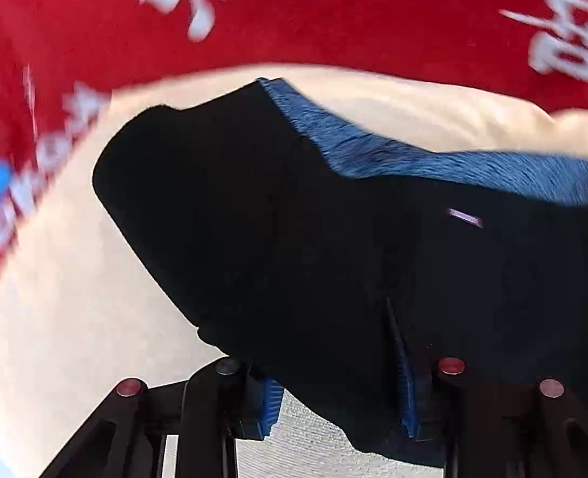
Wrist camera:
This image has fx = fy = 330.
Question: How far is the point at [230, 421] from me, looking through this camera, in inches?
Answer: It's 2.8 in away.

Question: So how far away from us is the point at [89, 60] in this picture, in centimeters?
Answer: About 34.3 cm.

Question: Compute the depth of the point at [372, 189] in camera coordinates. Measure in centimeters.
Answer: Close to 16.5 cm.

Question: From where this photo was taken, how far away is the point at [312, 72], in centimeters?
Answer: It's 28.0 cm away.

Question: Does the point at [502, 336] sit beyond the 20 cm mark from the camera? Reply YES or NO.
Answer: NO

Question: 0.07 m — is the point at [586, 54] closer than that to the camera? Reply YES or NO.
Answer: NO

